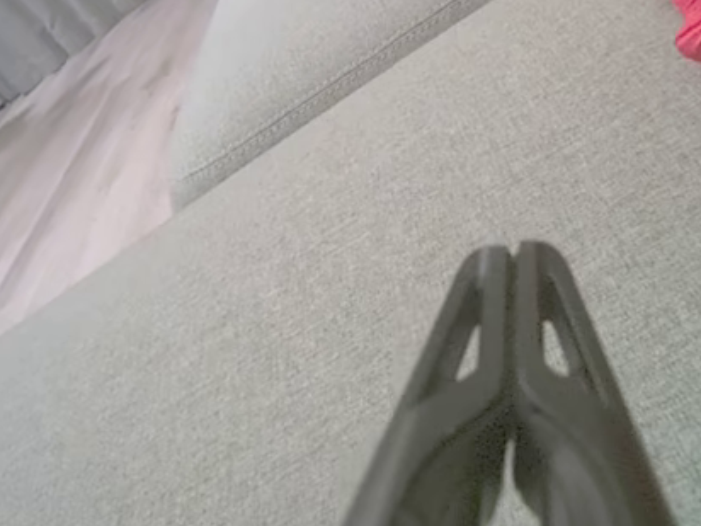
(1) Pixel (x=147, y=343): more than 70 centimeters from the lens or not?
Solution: no
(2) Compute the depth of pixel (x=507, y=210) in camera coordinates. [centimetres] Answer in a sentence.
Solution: Relative to the camera, pixel (x=507, y=210) sits at a depth of 26.3 centimeters.
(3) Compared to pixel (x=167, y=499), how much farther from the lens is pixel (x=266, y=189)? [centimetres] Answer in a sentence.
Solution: The distance from the camera to pixel (x=266, y=189) exceeds that to pixel (x=167, y=499) by 13.2 centimeters.
